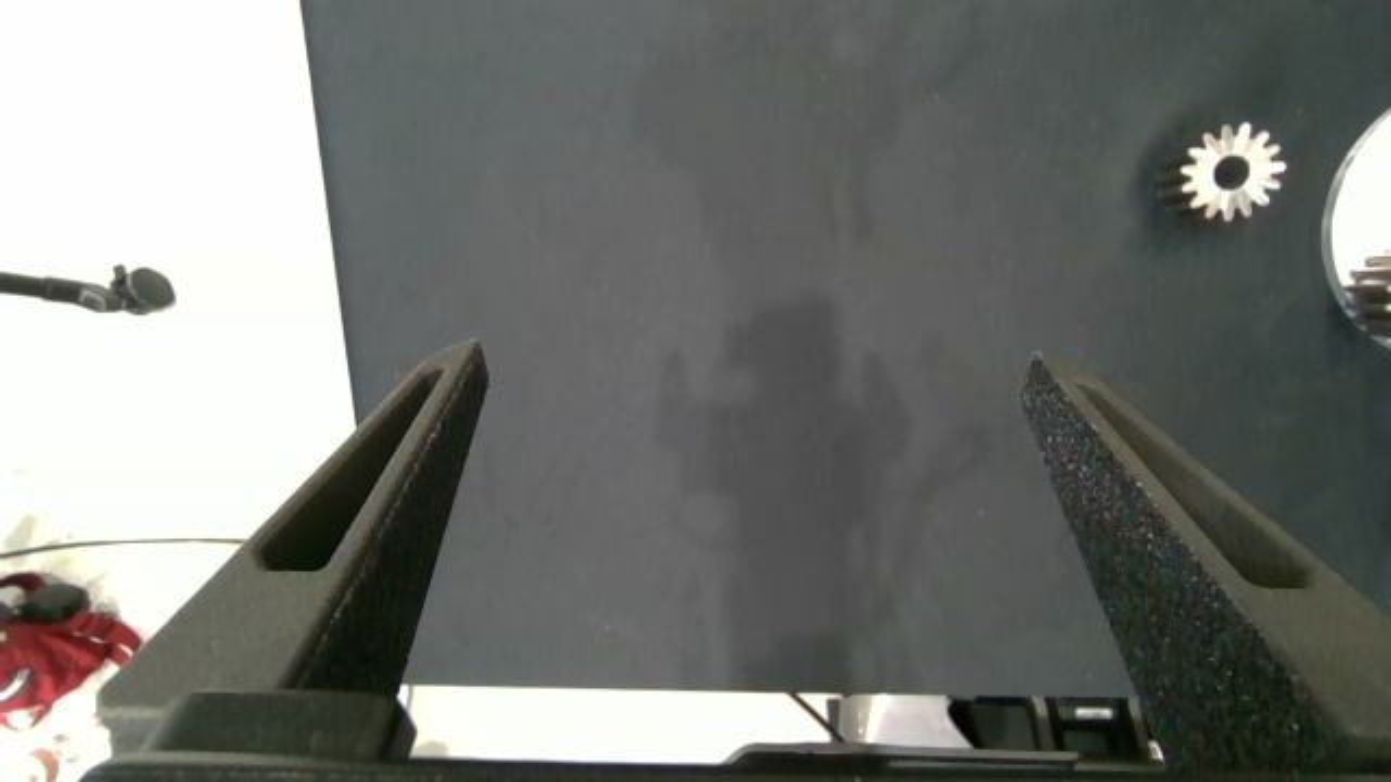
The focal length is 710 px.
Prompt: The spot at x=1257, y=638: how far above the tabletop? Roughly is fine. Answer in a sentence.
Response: Relative to the tabletop, the height of the spot at x=1257, y=638 is 31cm.

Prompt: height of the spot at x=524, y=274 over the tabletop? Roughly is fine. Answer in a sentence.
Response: Measured up from the tabletop, the spot at x=524, y=274 is at 0cm.

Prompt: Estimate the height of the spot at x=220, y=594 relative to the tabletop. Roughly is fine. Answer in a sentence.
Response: The spot at x=220, y=594 is 32cm above the tabletop.

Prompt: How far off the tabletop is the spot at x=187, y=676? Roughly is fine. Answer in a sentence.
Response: The spot at x=187, y=676 is 33cm above the tabletop.

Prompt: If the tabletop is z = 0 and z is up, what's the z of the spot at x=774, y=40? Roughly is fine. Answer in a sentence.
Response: The spot at x=774, y=40 is 0cm above the tabletop.

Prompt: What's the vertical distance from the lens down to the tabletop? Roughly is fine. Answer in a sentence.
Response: The lens's height over the tabletop is 38cm.

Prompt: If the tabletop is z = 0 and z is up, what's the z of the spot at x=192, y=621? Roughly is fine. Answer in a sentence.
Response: Relative to the tabletop, the height of the spot at x=192, y=621 is 33cm.

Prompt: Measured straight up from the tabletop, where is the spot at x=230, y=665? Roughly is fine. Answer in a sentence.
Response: Relative to the tabletop, the height of the spot at x=230, y=665 is 33cm.

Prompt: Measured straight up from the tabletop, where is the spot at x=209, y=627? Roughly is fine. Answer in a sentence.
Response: The spot at x=209, y=627 is 33cm above the tabletop.

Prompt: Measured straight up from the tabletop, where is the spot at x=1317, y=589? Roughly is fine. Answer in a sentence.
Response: Relative to the tabletop, the height of the spot at x=1317, y=589 is 30cm.

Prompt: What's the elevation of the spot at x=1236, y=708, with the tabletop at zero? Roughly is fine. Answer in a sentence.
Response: Relative to the tabletop, the height of the spot at x=1236, y=708 is 31cm.

